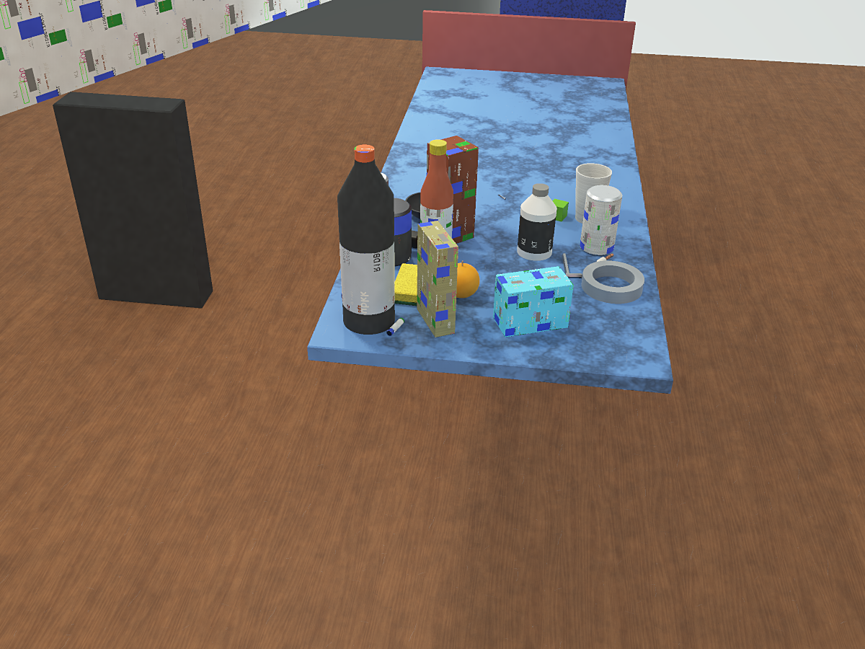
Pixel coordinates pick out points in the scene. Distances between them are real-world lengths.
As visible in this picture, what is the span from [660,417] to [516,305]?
1.384 metres

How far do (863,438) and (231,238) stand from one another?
2.392 metres

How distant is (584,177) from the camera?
171.3cm

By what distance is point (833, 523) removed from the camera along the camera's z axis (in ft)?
7.521

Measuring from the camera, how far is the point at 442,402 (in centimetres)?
267.2

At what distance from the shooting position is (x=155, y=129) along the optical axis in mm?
2702

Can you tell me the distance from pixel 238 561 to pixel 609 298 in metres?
1.192

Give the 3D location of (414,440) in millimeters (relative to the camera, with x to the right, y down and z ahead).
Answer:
(-54, 338, 2529)

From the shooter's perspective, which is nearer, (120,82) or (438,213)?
(438,213)

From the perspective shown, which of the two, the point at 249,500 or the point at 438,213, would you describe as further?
the point at 249,500

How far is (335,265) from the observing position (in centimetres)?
333.9

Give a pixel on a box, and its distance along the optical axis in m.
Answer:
(437, 277), 1.369 m

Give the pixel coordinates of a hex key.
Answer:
(567, 269)

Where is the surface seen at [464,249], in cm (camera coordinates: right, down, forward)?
(6.2, -14.5, 167.9)

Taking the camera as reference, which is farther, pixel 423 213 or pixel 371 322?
pixel 423 213

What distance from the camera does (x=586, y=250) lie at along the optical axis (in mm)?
1670

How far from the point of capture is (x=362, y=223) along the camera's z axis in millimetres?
1321

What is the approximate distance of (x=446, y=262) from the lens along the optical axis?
1359mm

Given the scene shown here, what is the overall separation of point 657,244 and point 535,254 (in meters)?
2.028
